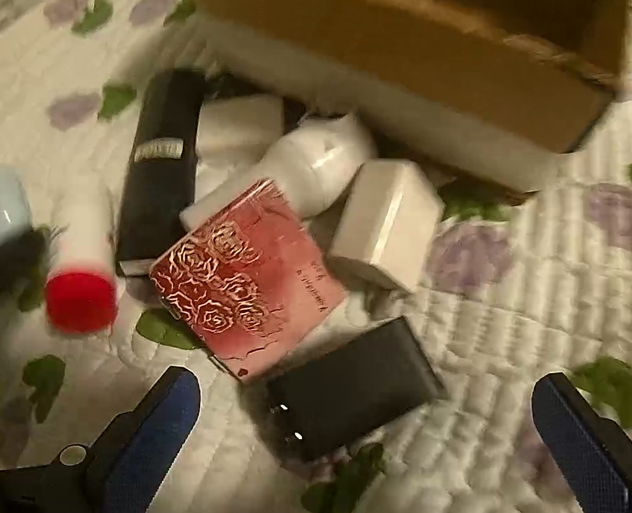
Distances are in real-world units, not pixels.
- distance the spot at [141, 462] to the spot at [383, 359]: 101 mm.
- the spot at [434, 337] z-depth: 184 mm.
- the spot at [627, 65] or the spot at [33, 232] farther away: The spot at [33, 232].
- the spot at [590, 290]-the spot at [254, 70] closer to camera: The spot at [590, 290].
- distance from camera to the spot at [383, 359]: 150 mm.
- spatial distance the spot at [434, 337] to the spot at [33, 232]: 187 mm.
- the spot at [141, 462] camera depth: 74 mm.
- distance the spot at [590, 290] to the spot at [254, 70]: 219 mm.
